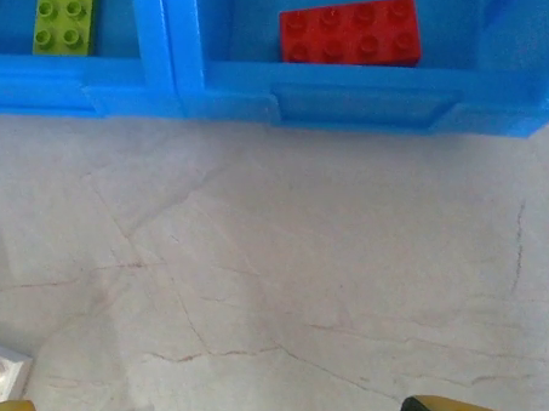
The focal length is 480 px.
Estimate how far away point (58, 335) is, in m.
0.250
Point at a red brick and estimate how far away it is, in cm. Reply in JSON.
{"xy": [350, 28], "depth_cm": 22.6}
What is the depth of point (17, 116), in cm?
26.9
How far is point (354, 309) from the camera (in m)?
0.232
